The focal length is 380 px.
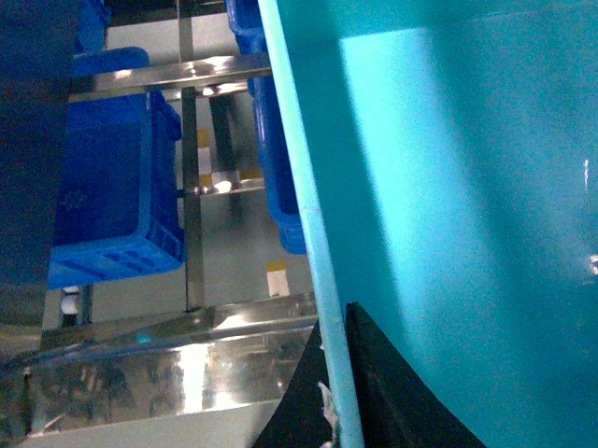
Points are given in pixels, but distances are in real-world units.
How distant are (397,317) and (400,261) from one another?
24mm

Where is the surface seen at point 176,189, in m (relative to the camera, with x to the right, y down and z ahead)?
(-0.209, -0.069, 0.624)

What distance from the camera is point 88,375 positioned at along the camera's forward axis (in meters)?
0.204

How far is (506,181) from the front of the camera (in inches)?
7.13

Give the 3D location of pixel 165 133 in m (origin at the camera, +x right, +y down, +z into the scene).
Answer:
(-0.223, -0.157, 0.615)

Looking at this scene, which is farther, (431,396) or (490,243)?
(490,243)

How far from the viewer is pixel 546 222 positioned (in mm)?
178

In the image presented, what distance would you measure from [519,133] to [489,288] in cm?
7.9

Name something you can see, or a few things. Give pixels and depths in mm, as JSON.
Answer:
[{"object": "bin", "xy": [449, 187], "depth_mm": 178}]

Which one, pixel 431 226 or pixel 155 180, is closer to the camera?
pixel 431 226

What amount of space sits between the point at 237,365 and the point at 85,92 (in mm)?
275

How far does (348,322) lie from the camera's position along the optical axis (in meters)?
0.089

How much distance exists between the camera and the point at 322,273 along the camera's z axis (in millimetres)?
82

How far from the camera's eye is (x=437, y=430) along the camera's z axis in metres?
0.061

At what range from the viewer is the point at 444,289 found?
0.550ft

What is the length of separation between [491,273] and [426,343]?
0.146 ft

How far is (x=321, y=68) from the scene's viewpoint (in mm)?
183

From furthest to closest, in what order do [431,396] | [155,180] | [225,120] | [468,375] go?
[225,120] → [155,180] → [468,375] → [431,396]
